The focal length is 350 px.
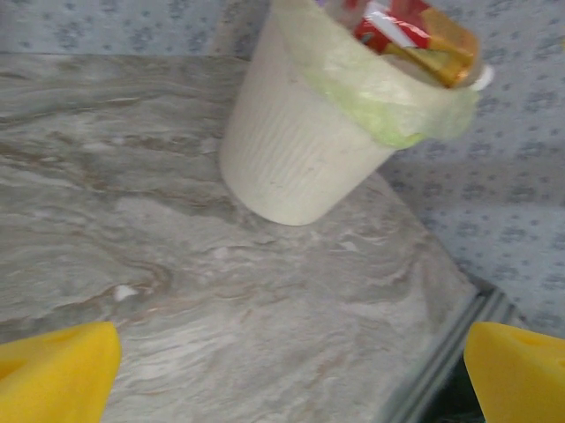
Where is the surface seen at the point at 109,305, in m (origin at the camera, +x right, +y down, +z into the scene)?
(-0.192, 0.102, 0.374)

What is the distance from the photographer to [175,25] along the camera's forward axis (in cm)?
63.1

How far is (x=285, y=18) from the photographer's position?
13.84 inches

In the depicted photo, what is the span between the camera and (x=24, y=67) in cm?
49.9

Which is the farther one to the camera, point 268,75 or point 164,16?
point 164,16

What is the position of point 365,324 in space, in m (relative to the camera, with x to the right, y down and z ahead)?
(0.118, 0.170, 0.519)

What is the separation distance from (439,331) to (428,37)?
18.44 inches

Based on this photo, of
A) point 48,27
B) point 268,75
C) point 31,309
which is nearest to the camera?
point 31,309

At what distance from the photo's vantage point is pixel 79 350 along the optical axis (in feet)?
0.252

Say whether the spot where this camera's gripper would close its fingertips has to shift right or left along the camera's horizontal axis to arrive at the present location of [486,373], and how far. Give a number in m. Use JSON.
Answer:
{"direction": "right", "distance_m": 0.048}

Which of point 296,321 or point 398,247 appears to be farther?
point 398,247

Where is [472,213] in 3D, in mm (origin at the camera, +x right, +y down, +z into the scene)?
(400, 4, 741)

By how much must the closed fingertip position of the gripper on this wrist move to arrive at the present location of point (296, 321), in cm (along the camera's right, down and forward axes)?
(1.1, 11.3, 37.7)

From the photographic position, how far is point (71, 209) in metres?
0.413

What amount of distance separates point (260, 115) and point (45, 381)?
0.413m

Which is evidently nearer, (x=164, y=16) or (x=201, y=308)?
(x=201, y=308)

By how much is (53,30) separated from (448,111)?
566 mm

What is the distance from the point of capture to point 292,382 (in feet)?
1.373

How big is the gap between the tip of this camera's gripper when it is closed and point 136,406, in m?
0.322

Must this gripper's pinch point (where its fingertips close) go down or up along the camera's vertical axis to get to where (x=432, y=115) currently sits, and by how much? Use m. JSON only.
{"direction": "up", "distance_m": 0.133}

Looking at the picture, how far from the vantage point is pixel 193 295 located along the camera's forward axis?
42.3cm

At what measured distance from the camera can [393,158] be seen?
0.833 m

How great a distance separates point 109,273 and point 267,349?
207 millimetres

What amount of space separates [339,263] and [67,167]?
1.357 ft

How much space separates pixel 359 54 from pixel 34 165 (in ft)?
1.324

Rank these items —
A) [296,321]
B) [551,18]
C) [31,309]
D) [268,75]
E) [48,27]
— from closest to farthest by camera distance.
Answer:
[31,309] < [268,75] < [296,321] < [48,27] < [551,18]

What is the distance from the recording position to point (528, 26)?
0.589 m
